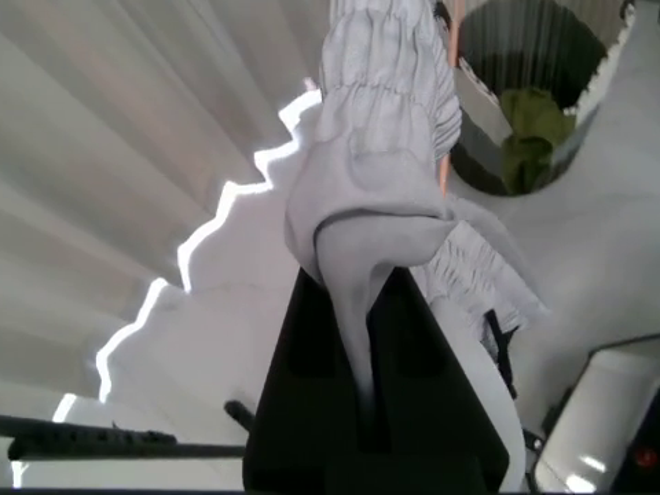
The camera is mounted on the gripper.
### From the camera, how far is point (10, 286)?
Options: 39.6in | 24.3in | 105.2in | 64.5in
39.6in

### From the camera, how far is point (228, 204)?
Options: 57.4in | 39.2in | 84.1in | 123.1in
57.4in

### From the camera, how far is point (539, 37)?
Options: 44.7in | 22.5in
44.7in

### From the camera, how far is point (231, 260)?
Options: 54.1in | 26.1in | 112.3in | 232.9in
54.1in

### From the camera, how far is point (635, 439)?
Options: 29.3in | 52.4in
29.3in

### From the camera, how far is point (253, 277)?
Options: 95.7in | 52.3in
52.3in

